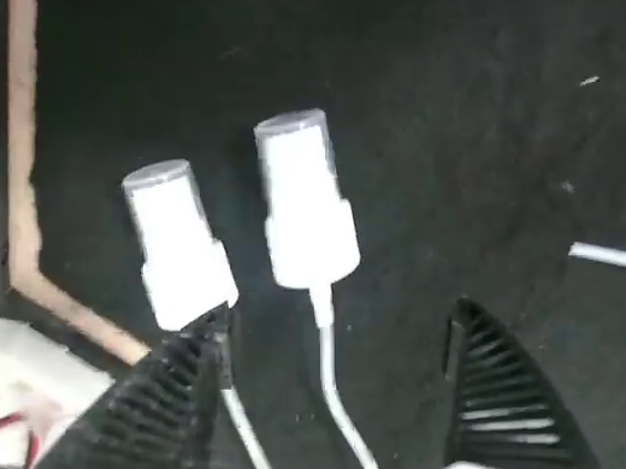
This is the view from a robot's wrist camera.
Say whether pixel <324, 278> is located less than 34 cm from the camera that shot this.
Yes

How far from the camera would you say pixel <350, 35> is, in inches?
It's 5.6 in away.

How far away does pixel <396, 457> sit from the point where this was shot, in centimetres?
Roughly 19.8 cm from the viewpoint.

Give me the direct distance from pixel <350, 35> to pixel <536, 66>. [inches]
Somewhere around 2.0 in.

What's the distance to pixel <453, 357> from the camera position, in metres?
Roughly 0.110 m.

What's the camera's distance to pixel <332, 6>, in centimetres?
Somewhere near 13.9 cm.

